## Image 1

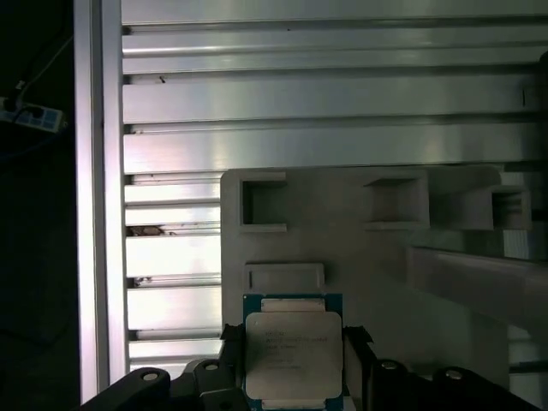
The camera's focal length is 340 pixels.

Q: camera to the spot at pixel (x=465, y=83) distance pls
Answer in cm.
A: About 27.0 cm.
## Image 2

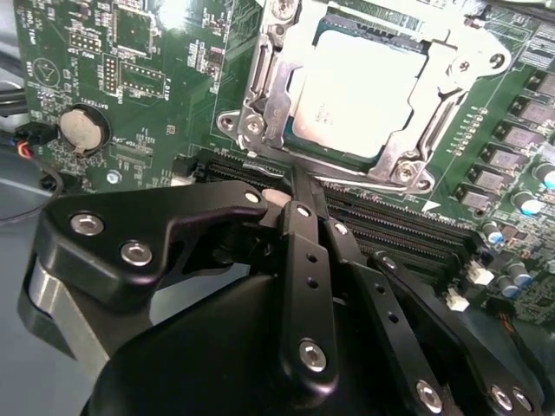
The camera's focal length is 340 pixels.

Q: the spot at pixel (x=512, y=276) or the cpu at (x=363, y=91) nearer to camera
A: Closer: the cpu at (x=363, y=91)
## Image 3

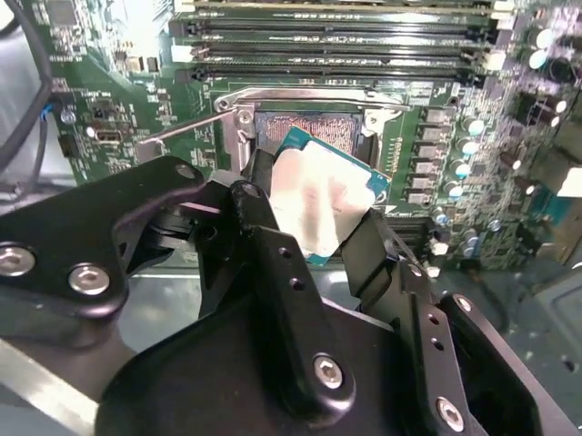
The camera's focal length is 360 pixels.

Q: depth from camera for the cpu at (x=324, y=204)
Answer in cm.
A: Estimated at 14.0 cm.
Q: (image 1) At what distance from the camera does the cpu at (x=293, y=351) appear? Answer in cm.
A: It's 14.4 cm away.
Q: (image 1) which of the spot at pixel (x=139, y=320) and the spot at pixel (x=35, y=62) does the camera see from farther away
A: The spot at pixel (x=35, y=62) sits farther back.
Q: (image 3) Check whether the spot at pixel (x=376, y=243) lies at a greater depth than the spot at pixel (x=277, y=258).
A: Yes
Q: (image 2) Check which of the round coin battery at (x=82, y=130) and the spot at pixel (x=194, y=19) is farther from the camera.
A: It's the round coin battery at (x=82, y=130).
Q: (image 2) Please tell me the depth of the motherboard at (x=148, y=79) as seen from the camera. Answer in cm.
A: Maybe 15.1 cm.
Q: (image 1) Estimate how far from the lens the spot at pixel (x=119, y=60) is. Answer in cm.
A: 26.6 cm, roughly.
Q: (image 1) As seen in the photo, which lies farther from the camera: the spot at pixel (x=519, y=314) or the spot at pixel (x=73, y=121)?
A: It would be the spot at pixel (x=73, y=121).
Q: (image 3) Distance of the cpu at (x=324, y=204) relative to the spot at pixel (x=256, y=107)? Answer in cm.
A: 8.5 cm
